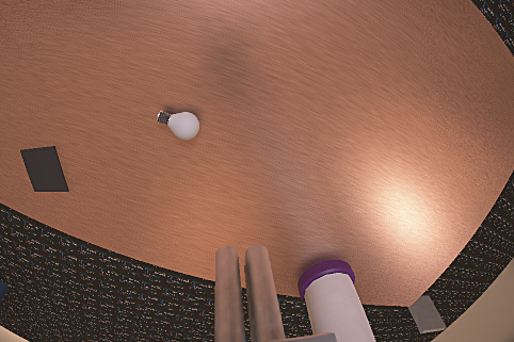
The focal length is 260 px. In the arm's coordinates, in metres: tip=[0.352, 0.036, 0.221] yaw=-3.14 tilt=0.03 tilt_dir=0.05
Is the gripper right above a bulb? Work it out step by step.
Bulb: at (180, 124)
Spot straight below the gripper: (232, 125)
Offset right in the image ≈ -0.047 m
Offset up in the image ≈ 0.010 m
Image right, in the arm's axes = (cos(yaw), sin(yaw)) = (cos(-3.14), sin(-3.14)) = (-1.000, -0.002)
Image up, in the arm's axes = (-sin(yaw), cos(yaw)) = (0.002, -1.000)
Move = offset right × image right + offset up × image up = -0.047 × (-1.000, -0.002) + 0.010 × (0.002, -1.000) = (0.047, -0.010) m
New position = tip + move = (0.352, 0.036) + (0.047, -0.010) = (0.399, 0.026) m
Distance to move = √(0.047² + (-0.010)²) = 0.048 m
Lined up (within 0.02 m)? 0.048 ≥ 0.02, so no
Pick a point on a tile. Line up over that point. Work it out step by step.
Tile: at (44, 169)
Spot straight below the gripper: (232, 125)
Offset right in the image ≈ -0.238 m
Offset up in the image ≈ -0.045 m
Image right, in the arm's axes = (cos(yaw), sin(yaw)) = (cos(-3.14), sin(-3.14)) = (-1.000, -0.002)
Image up, in the arm's axes = (-sin(yaw), cos(yaw)) = (0.002, -1.000)
Move = offset right × image right + offset up × image up = -0.238 × (-1.000, -0.002) + (-0.045) × (0.002, -1.000) = (0.238, 0.045) m
New position = tip + move = (0.352, 0.036) + (0.238, 0.045) = (0.590, 0.081) m
Distance to move = √(0.238² + 0.045²) = 0.242 m
Lined up before the move (within 0.02 m)? 0.242 ≥ 0.02, so no
